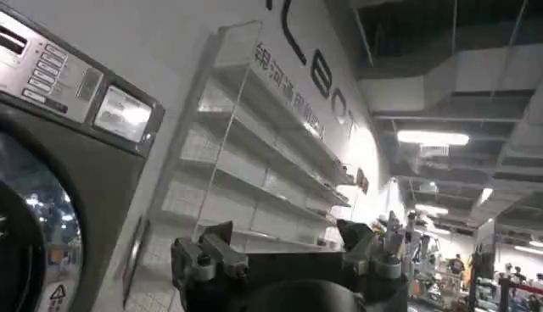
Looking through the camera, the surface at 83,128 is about 18.6 inches away.
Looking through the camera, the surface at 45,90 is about 16.6 inches away.
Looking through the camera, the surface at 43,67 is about 16.5 inches away.
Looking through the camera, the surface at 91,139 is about 19.2 inches away.
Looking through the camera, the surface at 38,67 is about 16.3 inches away.
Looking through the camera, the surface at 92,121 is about 19.2 inches away.
